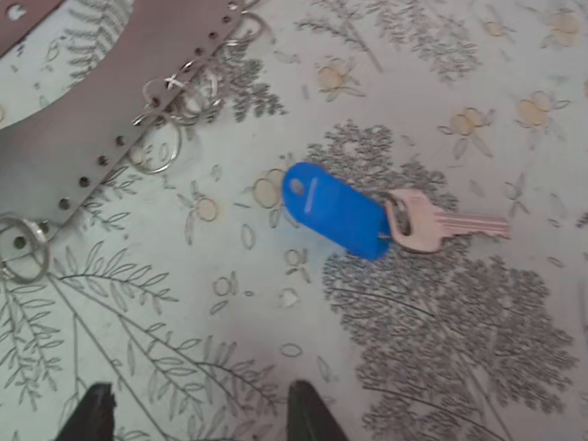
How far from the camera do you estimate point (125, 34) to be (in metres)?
0.178

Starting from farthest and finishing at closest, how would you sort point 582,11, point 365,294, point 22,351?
point 582,11 → point 365,294 → point 22,351

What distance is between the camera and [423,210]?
0.647 ft

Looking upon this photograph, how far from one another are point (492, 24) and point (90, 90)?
19.7 cm

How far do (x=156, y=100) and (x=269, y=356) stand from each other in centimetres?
9.8

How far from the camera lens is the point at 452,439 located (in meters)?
0.180

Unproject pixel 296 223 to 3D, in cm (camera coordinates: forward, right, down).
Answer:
(18.2, -0.1, 0.0)

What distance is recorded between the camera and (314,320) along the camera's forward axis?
0.574 ft

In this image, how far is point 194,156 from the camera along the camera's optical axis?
6.90 inches

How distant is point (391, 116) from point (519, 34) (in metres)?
0.089

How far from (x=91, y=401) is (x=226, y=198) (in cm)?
9.9

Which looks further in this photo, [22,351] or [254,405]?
[254,405]

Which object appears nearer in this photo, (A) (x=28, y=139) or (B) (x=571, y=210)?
(A) (x=28, y=139)

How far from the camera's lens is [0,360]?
138mm

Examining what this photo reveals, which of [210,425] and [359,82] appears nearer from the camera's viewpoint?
[210,425]

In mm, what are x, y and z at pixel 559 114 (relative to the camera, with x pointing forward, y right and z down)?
(237, 118, -48)

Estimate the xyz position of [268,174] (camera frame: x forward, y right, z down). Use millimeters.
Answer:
(183, -11, -18)

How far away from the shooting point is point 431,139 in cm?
21.2

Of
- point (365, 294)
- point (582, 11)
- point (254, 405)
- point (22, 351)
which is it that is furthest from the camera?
point (582, 11)

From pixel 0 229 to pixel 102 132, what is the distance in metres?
0.049

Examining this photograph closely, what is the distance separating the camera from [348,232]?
17.7 centimetres

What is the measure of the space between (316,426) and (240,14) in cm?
16.3

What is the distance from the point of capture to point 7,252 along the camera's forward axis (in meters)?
0.145
